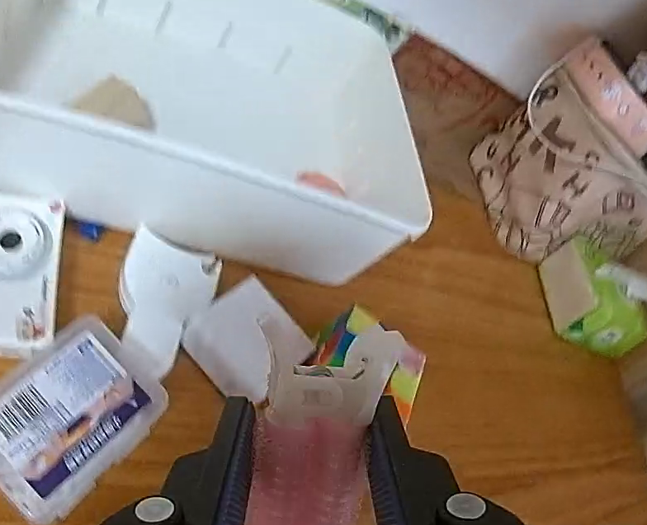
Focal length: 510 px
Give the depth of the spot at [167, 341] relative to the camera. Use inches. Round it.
approx. 10 in
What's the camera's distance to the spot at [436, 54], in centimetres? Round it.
approx. 47 cm
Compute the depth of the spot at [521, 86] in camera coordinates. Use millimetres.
approx. 510 mm
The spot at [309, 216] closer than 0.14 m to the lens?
no
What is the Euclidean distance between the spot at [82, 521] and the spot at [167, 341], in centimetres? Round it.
approx. 10 cm
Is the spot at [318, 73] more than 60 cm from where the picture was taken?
no
